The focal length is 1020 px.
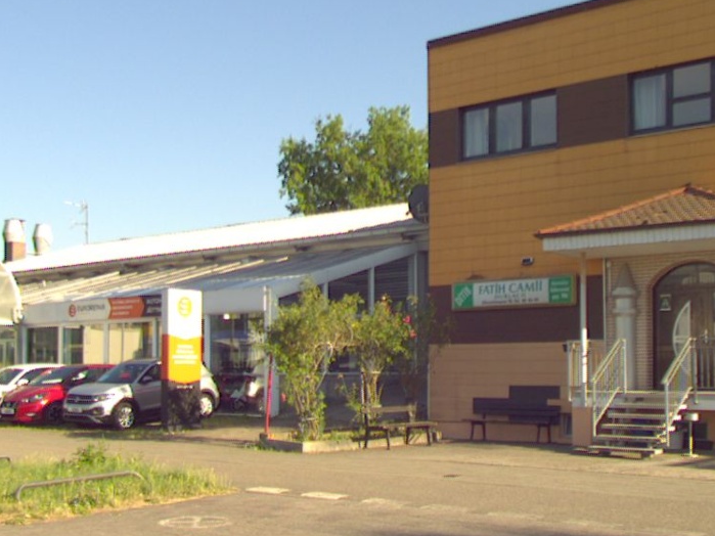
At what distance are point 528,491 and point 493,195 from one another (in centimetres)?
1207

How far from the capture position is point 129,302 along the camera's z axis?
28.7m

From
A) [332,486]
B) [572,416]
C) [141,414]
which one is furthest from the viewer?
[141,414]

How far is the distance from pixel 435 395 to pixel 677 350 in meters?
5.48

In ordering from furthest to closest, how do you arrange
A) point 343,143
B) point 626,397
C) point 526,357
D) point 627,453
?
1. point 343,143
2. point 526,357
3. point 626,397
4. point 627,453

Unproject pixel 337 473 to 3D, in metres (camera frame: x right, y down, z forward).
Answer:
(-0.27, 2.60, 13.13)

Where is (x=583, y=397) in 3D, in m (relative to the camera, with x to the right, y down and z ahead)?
(4.37, 2.45, 19.96)

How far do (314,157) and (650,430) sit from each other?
59.8 m

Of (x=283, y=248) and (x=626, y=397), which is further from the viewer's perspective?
(x=283, y=248)

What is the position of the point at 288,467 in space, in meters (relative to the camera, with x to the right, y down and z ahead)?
(-0.94, 2.68, 13.87)

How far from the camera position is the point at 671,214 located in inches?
720

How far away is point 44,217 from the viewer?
5396 centimetres

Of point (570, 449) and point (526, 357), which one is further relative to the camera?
point (526, 357)

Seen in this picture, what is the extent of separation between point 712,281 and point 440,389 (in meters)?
6.28

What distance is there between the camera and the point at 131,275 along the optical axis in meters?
33.2

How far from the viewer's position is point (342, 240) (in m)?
32.6

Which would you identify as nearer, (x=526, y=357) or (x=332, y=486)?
(x=332, y=486)

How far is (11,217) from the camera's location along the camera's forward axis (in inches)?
2058

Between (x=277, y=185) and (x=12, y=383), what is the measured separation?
164 feet

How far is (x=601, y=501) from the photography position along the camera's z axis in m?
10.9

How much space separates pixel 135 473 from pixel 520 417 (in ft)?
39.1

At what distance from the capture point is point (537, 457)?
15463mm

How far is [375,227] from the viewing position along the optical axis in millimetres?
31176
